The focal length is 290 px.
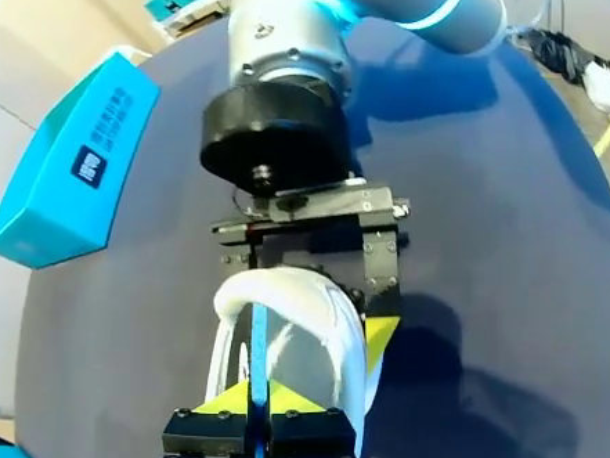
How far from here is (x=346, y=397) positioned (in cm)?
11.1

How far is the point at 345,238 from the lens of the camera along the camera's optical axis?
24.4cm

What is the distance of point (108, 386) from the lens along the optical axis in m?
0.25

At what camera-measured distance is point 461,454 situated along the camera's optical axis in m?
0.14

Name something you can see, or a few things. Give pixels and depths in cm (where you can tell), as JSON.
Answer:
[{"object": "white shoe", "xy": [291, 325]}, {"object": "tongue", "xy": [259, 343], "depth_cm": 10.6}]

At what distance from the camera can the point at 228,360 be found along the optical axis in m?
0.13

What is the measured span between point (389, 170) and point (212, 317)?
0.694 ft

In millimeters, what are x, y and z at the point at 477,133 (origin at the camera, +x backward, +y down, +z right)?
(-250, -101, 178)

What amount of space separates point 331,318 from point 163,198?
30.9 cm

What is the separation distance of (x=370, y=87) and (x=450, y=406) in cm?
33.0

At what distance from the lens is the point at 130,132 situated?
0.42m

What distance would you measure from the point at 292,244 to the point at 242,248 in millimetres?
66

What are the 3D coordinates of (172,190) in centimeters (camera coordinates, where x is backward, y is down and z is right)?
(-34.7, -5.4, -16.8)

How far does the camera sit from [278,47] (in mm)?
171

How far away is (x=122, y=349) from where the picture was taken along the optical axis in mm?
263

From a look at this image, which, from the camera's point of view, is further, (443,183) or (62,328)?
(62,328)

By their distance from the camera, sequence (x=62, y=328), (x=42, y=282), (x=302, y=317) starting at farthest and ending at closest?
(x=42, y=282) > (x=62, y=328) > (x=302, y=317)

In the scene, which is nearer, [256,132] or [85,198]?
[256,132]
